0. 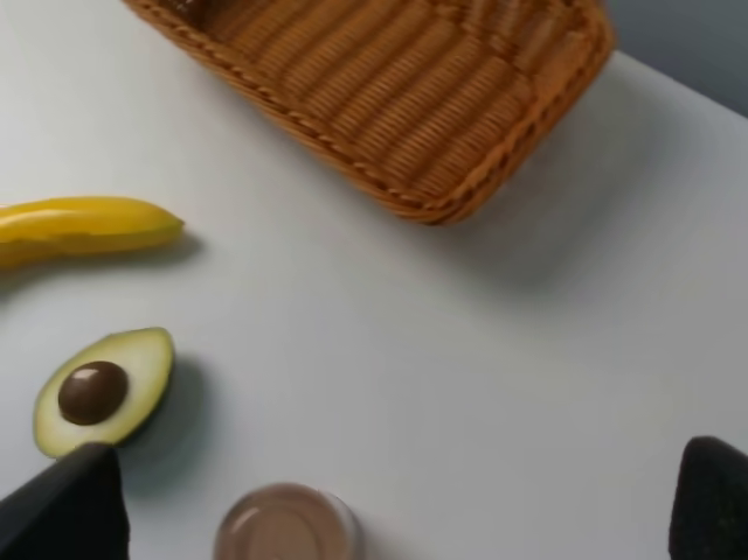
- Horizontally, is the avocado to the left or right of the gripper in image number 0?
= left
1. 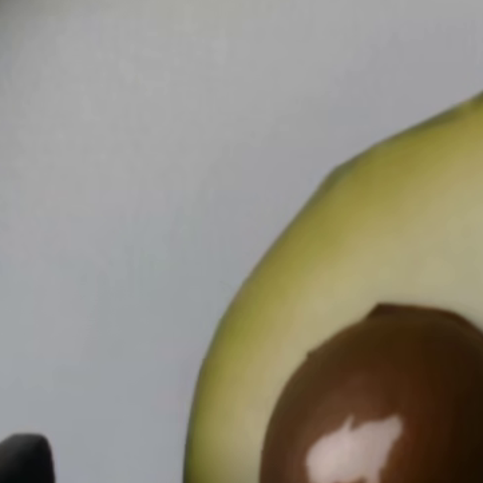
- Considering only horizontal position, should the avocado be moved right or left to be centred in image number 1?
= left
